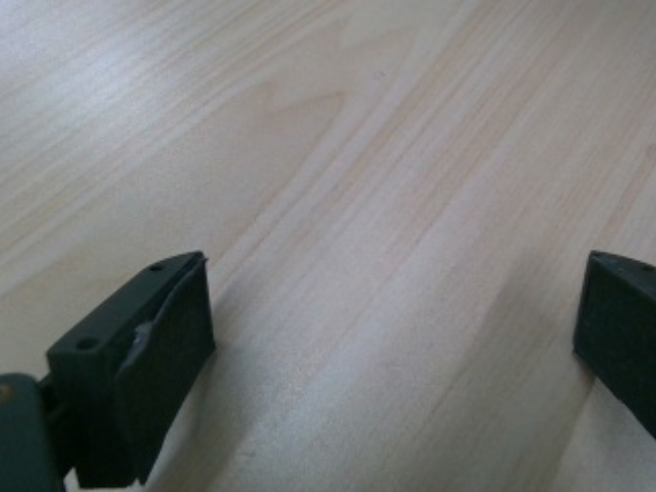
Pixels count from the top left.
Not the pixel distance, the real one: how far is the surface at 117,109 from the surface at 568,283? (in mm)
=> 140mm.
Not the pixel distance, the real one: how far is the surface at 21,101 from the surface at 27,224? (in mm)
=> 49mm.
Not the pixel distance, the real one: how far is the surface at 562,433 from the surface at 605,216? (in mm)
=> 59mm.
